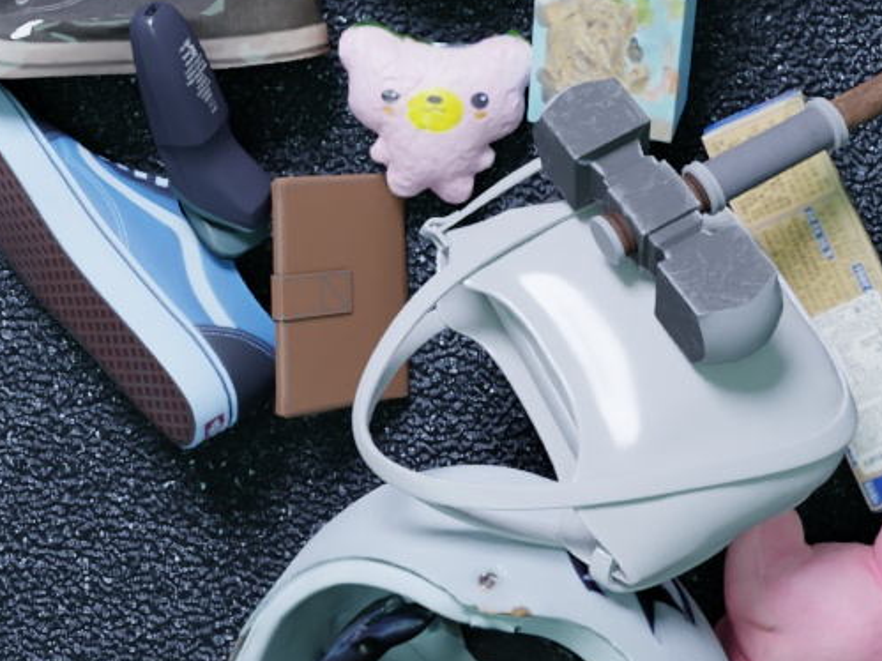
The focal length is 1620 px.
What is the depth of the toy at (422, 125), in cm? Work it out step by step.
Edges: (337, 53), (531, 53)
Actual size ~ 10.1 cm
Size in the image = 531 - 337 = 194 px
Depth = focal length * actual size / size in the image = 1620 * 10.1 / 194 = 84.3 cm
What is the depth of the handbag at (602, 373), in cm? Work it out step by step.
Edges: (401, 309), (815, 490)
Actual size ~ 20.9 cm
Size in the image = sqrt((815 - 401)**2 + (490 - 309)**2) = 452 px
Depth = focal length * actual size / size in the image = 1620 * 20.9 / 452 = 74.9 cm
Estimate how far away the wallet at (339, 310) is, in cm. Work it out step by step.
Edges: (334, 176), (334, 410)
Actual size ~ 12.2 cm
Size in the image = 410 - 176 = 234 px
Depth = focal length * actual size / size in the image = 1620 * 12.2 / 234 = 84.5 cm
